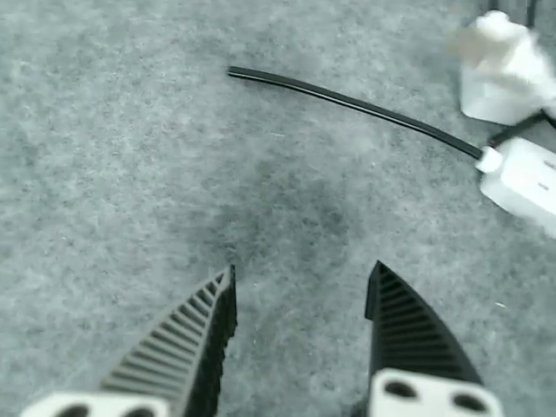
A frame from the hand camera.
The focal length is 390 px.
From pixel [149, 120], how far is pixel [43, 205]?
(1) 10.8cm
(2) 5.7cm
2

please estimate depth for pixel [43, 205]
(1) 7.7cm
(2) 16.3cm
2

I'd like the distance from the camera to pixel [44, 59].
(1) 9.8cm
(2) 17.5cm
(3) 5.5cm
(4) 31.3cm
2

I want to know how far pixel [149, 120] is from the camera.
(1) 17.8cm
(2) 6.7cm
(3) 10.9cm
1

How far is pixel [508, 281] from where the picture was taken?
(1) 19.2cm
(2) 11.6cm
1

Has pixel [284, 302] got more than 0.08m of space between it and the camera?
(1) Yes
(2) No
1

